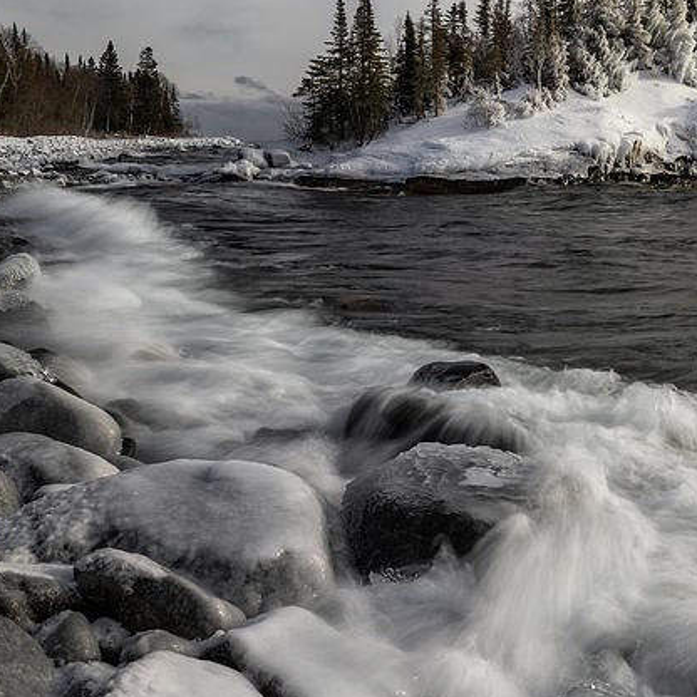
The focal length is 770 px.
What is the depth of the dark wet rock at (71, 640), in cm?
238.9
